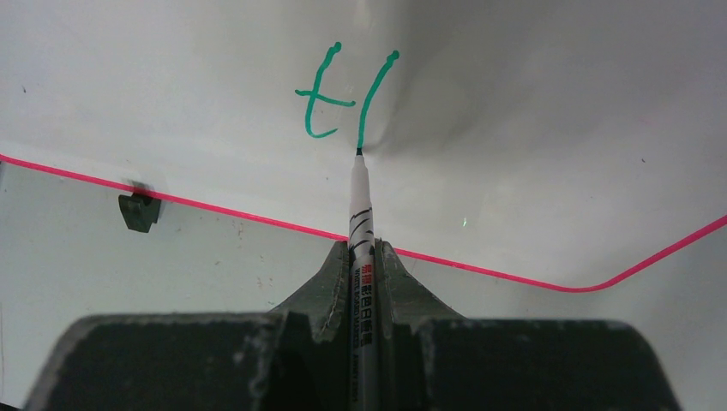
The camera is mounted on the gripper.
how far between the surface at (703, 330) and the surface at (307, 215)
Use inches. A straight line from the surface at (703, 330) to the surface at (307, 215) would be 13.3 in long.
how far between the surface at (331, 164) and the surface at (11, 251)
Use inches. A straight line from the surface at (331, 164) to the surface at (11, 251) would be 9.4 in long.
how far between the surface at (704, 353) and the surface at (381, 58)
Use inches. A straight line from the surface at (704, 353) to the surface at (381, 58) would be 14.4 in long.
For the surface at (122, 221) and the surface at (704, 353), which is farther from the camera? Of the surface at (122, 221) and the surface at (704, 353), the one farther from the camera is the surface at (704, 353).
